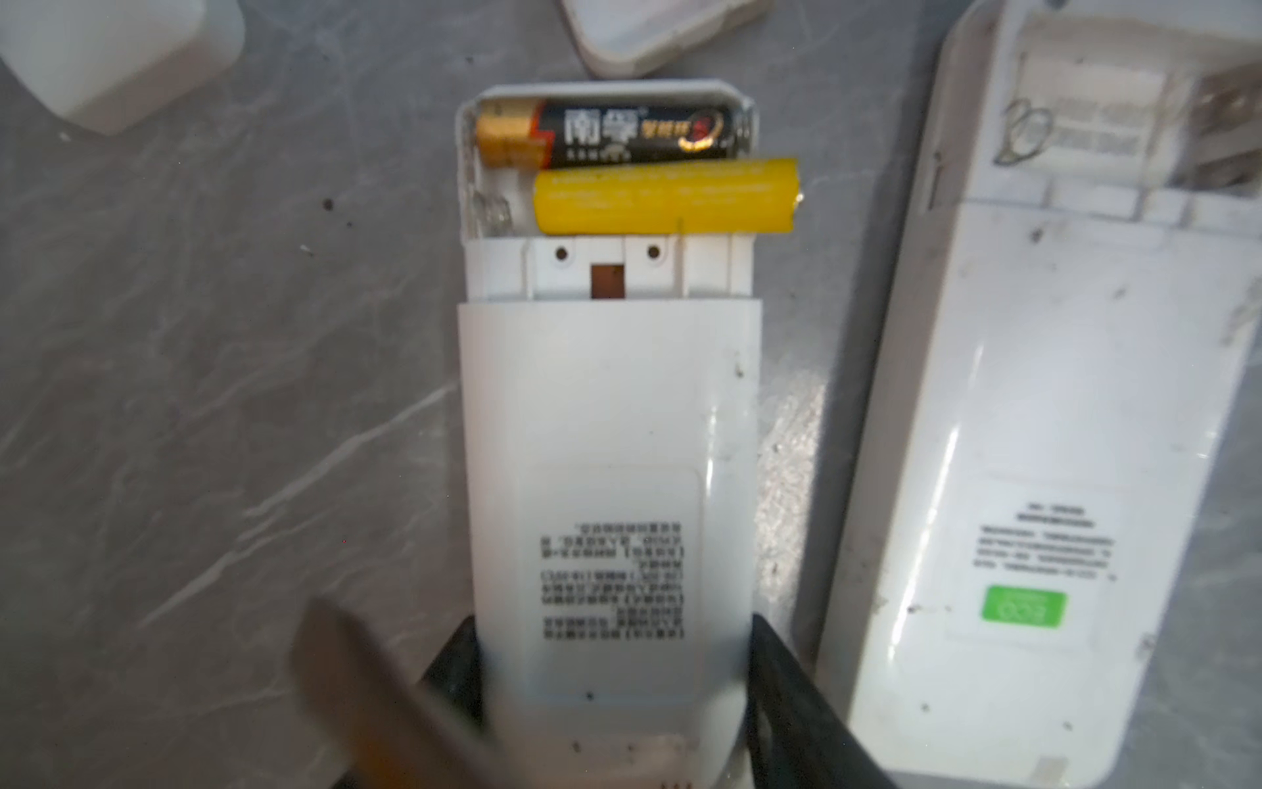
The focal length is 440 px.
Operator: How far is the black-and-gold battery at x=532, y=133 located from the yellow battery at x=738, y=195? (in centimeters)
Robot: Around 3.5 centimeters.
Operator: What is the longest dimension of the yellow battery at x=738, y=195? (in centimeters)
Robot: I make the yellow battery at x=738, y=195 about 4.3 centimeters.
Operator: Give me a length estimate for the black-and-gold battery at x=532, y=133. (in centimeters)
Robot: Somewhere around 4.4 centimeters.
